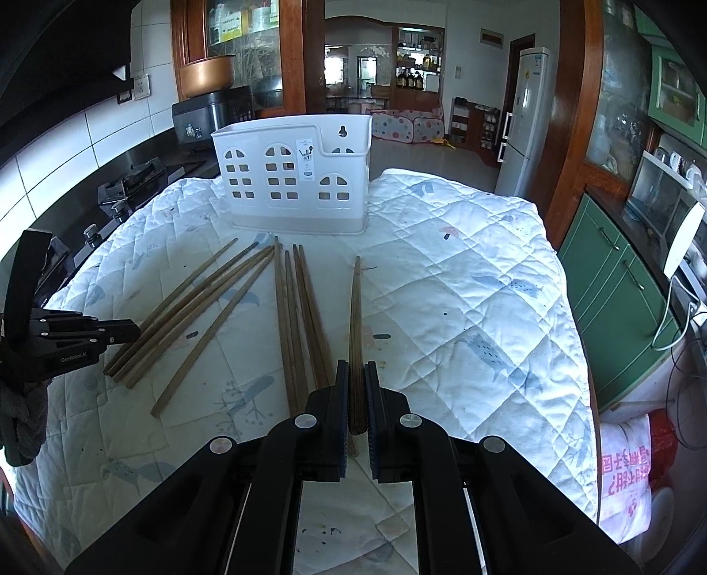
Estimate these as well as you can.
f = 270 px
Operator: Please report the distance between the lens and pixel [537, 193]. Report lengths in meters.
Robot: 1.041 meters
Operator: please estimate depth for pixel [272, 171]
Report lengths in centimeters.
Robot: 28.3 centimeters
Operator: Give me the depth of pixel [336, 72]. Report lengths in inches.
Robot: 142.0 inches
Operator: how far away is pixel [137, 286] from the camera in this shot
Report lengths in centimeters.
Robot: 27.9 centimeters
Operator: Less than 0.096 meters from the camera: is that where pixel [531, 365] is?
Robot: nope
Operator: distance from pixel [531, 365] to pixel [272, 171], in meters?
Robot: 0.340 meters
